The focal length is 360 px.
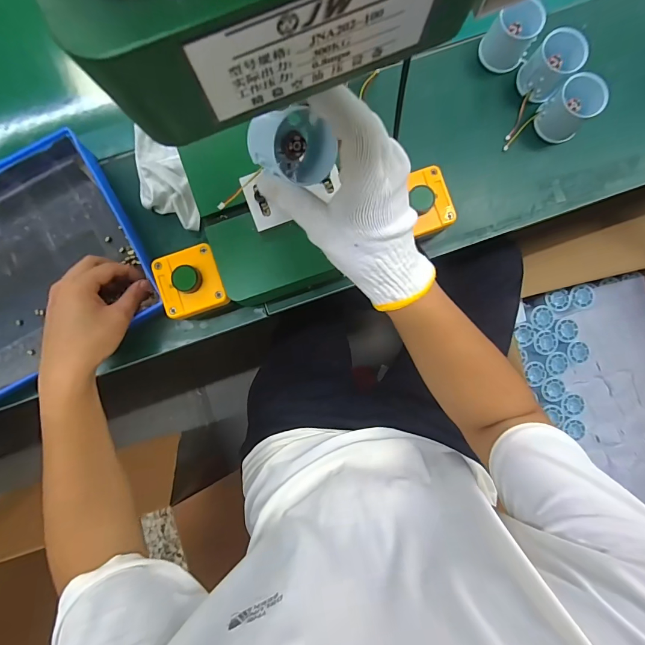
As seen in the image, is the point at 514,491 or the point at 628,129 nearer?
the point at 514,491

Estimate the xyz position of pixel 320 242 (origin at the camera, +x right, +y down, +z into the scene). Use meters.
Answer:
(-0.002, -0.063, 0.277)

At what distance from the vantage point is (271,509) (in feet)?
1.554

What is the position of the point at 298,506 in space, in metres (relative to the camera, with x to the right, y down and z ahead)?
(-0.030, 0.233, 0.450)

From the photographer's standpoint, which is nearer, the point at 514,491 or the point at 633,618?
the point at 633,618

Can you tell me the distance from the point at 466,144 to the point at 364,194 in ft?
0.970

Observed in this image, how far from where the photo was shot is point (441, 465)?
17.76 inches

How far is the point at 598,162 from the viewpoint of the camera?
17.72 inches

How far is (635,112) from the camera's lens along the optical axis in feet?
1.462

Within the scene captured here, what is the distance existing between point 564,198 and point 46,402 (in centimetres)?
62.8

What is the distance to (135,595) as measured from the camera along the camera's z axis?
318 millimetres

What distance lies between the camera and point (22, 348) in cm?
43.2

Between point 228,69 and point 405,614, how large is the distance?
32.4 centimetres

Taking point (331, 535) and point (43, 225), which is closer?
point (331, 535)

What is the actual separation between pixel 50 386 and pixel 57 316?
6.9 centimetres

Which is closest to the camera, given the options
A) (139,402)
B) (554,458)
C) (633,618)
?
(633,618)

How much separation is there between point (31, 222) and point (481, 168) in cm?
56.0

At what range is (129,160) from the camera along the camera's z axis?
1.439 feet

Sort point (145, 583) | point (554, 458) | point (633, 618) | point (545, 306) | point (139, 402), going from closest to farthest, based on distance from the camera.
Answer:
point (633, 618)
point (554, 458)
point (145, 583)
point (545, 306)
point (139, 402)

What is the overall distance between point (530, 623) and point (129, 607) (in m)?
0.314

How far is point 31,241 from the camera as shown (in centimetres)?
43.2

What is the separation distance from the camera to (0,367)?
0.429 m

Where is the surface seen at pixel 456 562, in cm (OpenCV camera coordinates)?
(10.5, 18.8, 27.8)
